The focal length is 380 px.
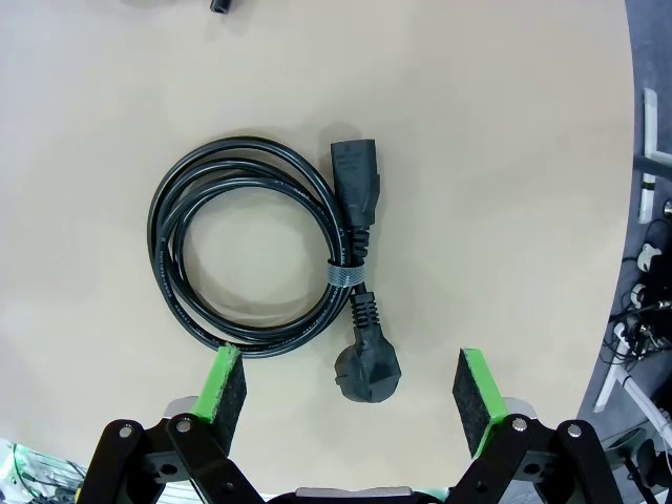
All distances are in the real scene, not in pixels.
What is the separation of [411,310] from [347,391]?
6.4 centimetres

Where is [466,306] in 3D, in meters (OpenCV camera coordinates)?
(0.083, 0.030, 0.234)

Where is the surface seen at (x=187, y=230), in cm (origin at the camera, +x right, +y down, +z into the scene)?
(-9.1, -1.8, 22.0)

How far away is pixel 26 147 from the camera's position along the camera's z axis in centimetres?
19.9

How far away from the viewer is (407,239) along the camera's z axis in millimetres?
220

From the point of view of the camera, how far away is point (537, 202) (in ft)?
0.69

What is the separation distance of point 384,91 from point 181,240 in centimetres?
14.5

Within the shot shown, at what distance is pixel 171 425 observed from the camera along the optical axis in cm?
8.9

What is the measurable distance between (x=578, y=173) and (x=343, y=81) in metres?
0.15

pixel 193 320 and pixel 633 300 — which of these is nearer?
pixel 193 320

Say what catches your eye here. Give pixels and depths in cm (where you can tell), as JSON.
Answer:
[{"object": "round plug", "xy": [368, 372], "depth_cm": 20.4}, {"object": "grey band", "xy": [343, 275]}]

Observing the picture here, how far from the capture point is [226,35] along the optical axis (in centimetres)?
17.9

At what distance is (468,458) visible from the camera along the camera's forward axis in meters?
0.29

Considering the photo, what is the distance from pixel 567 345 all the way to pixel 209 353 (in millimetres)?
261

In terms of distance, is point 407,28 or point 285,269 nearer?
point 407,28

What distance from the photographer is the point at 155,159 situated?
0.20 m

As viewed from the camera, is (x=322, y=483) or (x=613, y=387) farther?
(x=613, y=387)

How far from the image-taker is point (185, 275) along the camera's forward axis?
22.6 cm
